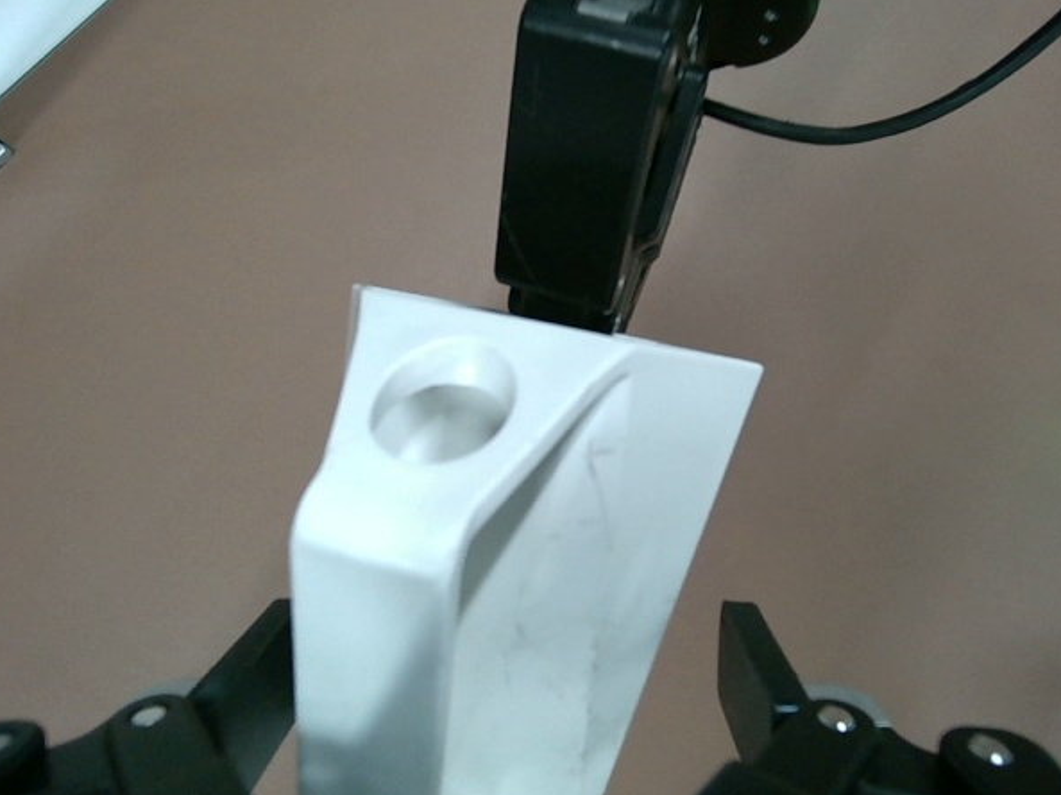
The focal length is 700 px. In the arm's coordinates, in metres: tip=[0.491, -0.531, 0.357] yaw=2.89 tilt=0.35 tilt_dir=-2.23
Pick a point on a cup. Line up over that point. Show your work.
Cup: at (519, 570)
Where the gripper would land: (514, 642)
Offset right in the picture ≈ 0.000 m
Offset up in the picture ≈ 0.017 m
Picture right, in the arm's axes = (cos(yaw), sin(yaw)) = (cos(2.89), sin(2.89)) = (-0.969, 0.249)
Picture up, in the arm's axes = (-sin(yaw), cos(yaw)) = (-0.249, -0.969)
Move = offset right * picture right + offset up * picture up = 0.000 * (-0.969, 0.249) + 0.017 * (-0.249, -0.969) = (-0.004, -0.016) m
Target = tip + move = (0.491, -0.531) + (-0.004, -0.016) = (0.487, -0.547) m
Length of the move = sqrt((-0.004)^2 + (-0.016)^2) = 0.016 m
Lined up already (within 0.02 m)? 0.016 < 0.02, so yes
